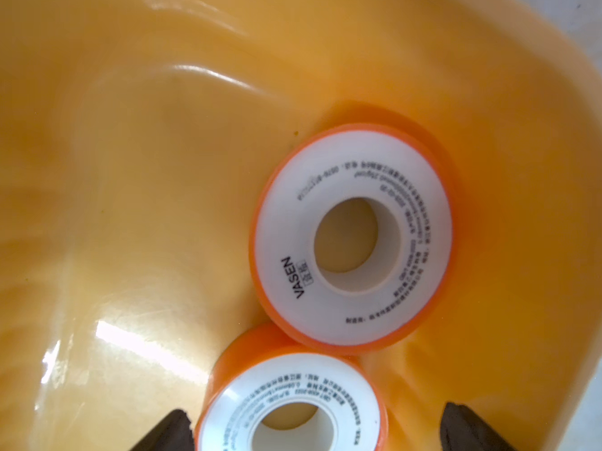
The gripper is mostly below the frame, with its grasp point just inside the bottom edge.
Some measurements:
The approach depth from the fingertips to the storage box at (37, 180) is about 3 centimeters.
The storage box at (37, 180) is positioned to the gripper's left.
